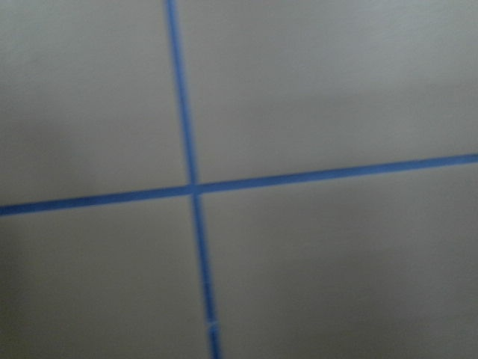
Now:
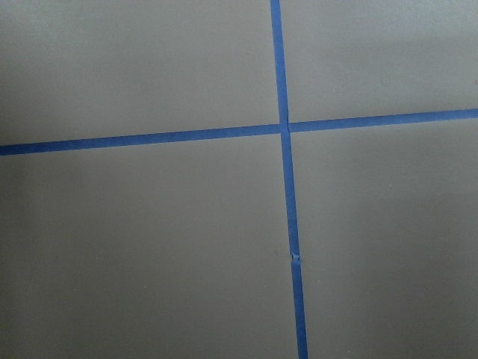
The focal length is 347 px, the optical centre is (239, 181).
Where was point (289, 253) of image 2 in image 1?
[205, 319]
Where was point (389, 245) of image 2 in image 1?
[308, 305]
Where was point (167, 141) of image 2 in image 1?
[73, 209]
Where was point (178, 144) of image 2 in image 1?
[85, 211]
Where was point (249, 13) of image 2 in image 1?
[154, 77]
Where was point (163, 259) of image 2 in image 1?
[71, 332]
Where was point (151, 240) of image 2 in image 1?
[58, 313]
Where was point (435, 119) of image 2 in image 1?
[347, 173]
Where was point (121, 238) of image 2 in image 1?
[26, 313]
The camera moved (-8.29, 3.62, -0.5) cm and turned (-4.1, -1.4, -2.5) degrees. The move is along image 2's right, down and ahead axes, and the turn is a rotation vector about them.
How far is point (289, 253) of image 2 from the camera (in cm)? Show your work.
Match in image 1: (205, 319)
Lens distortion: small
Without the rotation = (205, 319) rotated by (4.1, 1.4, 2.5) degrees = (209, 289)
Disparity in x = 209 − 289 = -80 px
Pixels from centre = 209 − 239 = -30 px
Depth = (focal length × move right − pixels from centre × move ahead) / disparity = (347 × (-8.29) − (-30) × (-0.5)) / (-80) = (-2876.63 − 15) / (-80) = -2891.63 / (-80) = 36.1 cm
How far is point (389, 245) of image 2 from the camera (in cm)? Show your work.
Match in image 1: (308, 305)
Lens distortion: small
Without the rotation = (308, 305) rotated by (4.1, 1.4, 2.5) degrees = (310, 281)
Disparity in x = 310 − 389 = -79 px
Pixels from centre = 310 − 239 = 71 px
Depth = (focal length × move right − pixels from centre × move ahead) / disparity = (347 × (-8.29) − 71 × (-0.5)) / (-79) = (-2876.63 − (-35.5)) / (-79) = -2841.13 / (-79) = 36.0 cm
